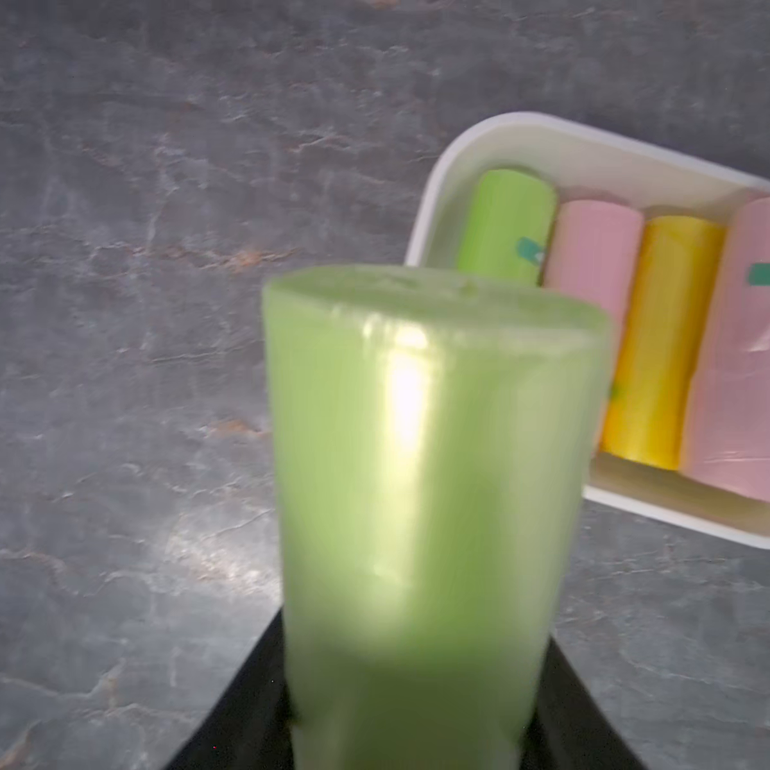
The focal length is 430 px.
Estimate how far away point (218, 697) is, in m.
0.066
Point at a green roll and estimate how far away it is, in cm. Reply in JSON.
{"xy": [513, 206], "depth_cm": 23.0}
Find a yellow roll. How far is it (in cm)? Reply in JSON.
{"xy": [680, 249], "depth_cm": 23.4}
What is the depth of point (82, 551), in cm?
26.8
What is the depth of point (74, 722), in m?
0.268
